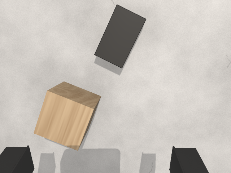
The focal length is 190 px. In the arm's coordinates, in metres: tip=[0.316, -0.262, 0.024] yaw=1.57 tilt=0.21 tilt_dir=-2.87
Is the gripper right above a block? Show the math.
Block: at (120, 36)
Going straight down, the gripper lands at: (112, 114)
Error right in the picture ≈ 0.009 m
Error up in the picture ≈ 0.073 m
Picture right, in the arm's axes = (cos(yaw), sin(yaw)) = (cos(1.57), sin(1.57)) = (0.001, 1.000)
Picture up, in the arm's axes = (-sin(yaw), cos(yaw)) = (-1.000, 0.001)
Move = error right * picture right + error up * picture up = 0.009 * (0.001, 1.000) + 0.073 * (-1.000, 0.001) = (-0.073, 0.009) m
Target = tip + move = (0.316, -0.262) + (-0.073, 0.009) = (0.243, -0.253) m
Length of the move = sqrt((-0.073)^2 + 0.009^2) = 0.074 m
Lined up (within 0.02 m)? 0.074 >= 0.02, so no
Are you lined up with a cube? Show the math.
Cube: at (66, 114)
Going straight down, the gripper lands at: (112, 114)
Error right in the picture ≈ -0.031 m
Error up in the picture ≈ 0.013 m
Picture right, in the arm's axes = (cos(yaw), sin(yaw)) = (cos(1.57), sin(1.57)) = (0.001, 1.000)
Picture up, in the arm's axes = (-sin(yaw), cos(yaw)) = (-1.000, 0.001)
Move = error right * picture right + error up * picture up = -0.031 * (0.001, 1.000) + 0.013 * (-1.000, 0.001) = (-0.013, -0.031) m
Target = tip + move = (0.316, -0.262) + (-0.013, -0.031) = (0.303, -0.293) m
Length of the move = sqrt((-0.013)^2 + (-0.031)^2) = 0.034 m
Lined up (within 0.02 m)? 0.034 >= 0.02, so no
